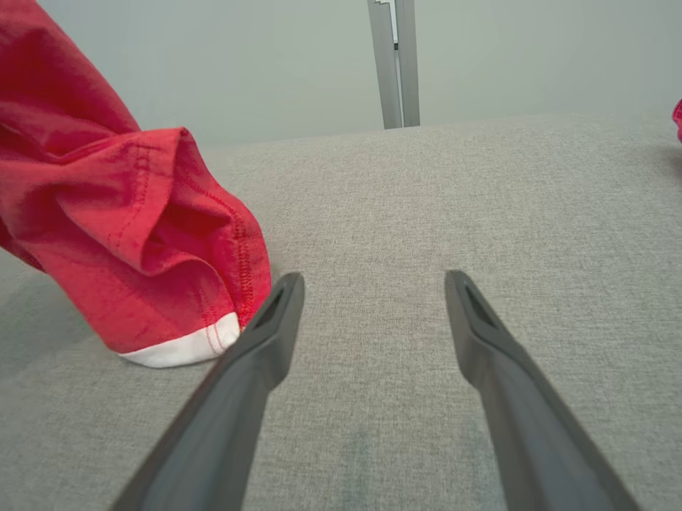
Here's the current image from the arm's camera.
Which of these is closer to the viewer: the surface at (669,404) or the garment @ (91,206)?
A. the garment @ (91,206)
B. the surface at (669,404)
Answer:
B.
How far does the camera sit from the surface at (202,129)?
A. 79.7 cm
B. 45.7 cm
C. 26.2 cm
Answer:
A.
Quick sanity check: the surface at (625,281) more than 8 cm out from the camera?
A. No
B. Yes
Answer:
B.
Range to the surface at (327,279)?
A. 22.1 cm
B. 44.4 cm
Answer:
A.
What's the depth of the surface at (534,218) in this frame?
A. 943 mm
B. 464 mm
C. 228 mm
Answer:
C.
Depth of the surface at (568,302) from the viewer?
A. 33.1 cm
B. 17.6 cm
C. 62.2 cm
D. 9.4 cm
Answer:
B.
